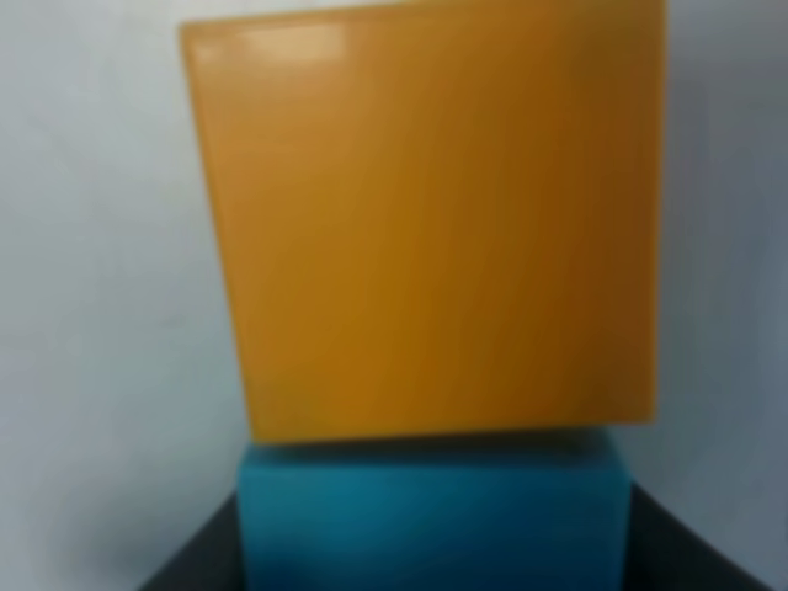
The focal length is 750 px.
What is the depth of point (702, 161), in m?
0.112
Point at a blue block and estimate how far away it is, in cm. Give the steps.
Location: (477, 514)
Edge pixels: (240, 511), (627, 511)
Size in the image = 627 − 240 = 387 px
Real size ≈ 4.9 cm
Depth = focal length × real size ÷ size in the image = 750 × 4.9 ÷ 387 = 9.5 cm
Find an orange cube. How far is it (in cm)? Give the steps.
Location: (434, 172)
Edge pixels: (216, 231), (658, 206)
Size in the image = √((658 − 216)² + (231 − 206)²) = 443 px
Real size ≈ 4.8 cm
Depth = focal length × real size ÷ size in the image = 750 × 4.8 ÷ 443 = 8.1 cm
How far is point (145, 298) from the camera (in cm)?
11.7
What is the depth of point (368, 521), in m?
0.096
